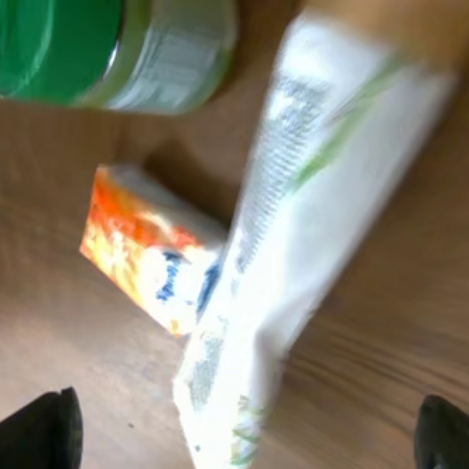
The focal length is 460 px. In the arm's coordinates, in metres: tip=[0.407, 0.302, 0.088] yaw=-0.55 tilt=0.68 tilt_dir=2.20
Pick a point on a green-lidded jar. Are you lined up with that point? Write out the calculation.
Green-lidded jar: at (129, 55)
Spot straight below the gripper: (391, 309)
Gap right in the picture ≈ -0.069 m
Gap up in the picture ≈ 0.086 m
Picture right, in the arm's axes = (cos(yaw), sin(yaw)) = (cos(-0.55), sin(-0.55)) = (0.853, -0.523)
Picture up, in the arm's axes = (-sin(yaw), cos(yaw)) = (0.523, 0.853)
Move = gap right · picture right + gap up · picture up = -0.069 · (0.853, -0.523) + 0.086 · (0.523, 0.853) = (-0.014, 0.109) m
New position = tip + move = (0.407, 0.302) + (-0.014, 0.109) = (0.393, 0.411) m
Length of the move = √((-0.014)² + 0.109²) = 0.110 m
Lined up (within 0.02 m)? 0.110 ≥ 0.02, so no
